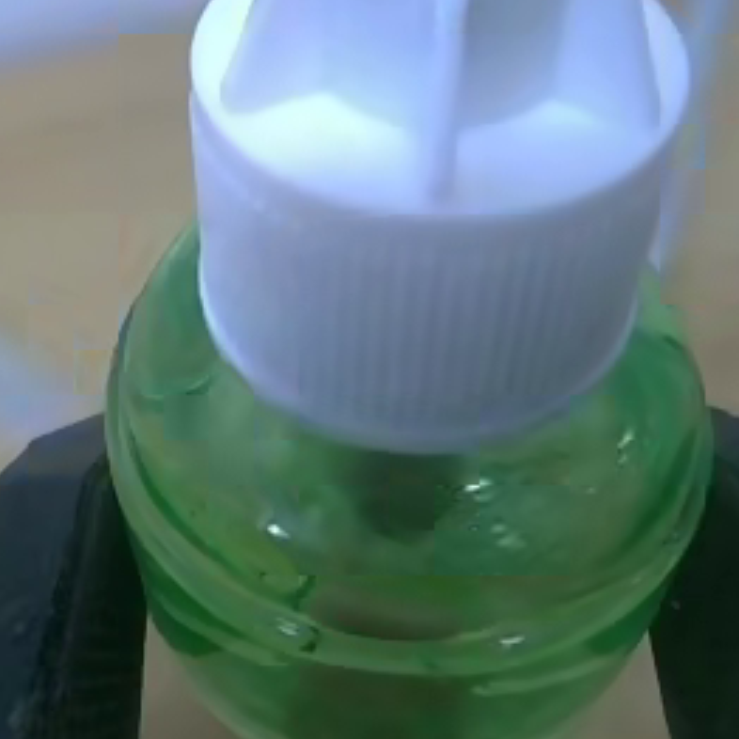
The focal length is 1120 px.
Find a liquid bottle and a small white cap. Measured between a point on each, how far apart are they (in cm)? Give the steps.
Liquid bottle: pixel (407, 435), depth ≈ 6.2 cm
Small white cap: pixel (472, 136), depth ≈ 5.6 cm
Gap across the image ≈ 1.6 cm
Depth gap = 6.2 - 5.6 = 0.6 cm
Distance = sqrt(gap across the image^2 + depth gap^2) = sqrt(1.6^2 + 0.6^2) = 1.7 cm
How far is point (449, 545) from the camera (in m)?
0.067
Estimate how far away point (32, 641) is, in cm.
6.3
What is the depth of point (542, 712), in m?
0.076
